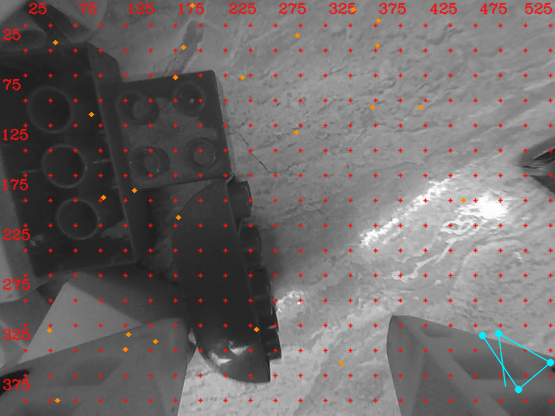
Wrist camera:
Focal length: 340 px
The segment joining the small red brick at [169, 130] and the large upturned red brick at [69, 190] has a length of 1.5 in.
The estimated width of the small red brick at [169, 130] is 1.2 in.
